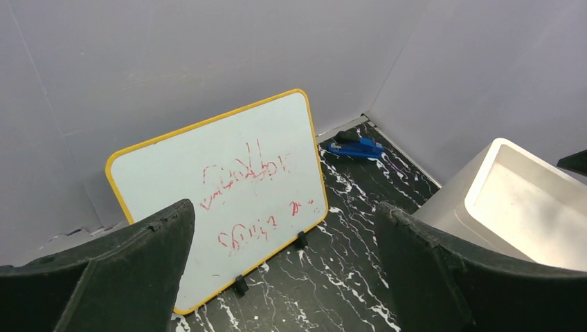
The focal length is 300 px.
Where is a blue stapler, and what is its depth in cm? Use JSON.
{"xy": [353, 145], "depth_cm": 79.6}
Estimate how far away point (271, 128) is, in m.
0.513
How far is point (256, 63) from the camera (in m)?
0.505
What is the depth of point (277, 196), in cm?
54.7
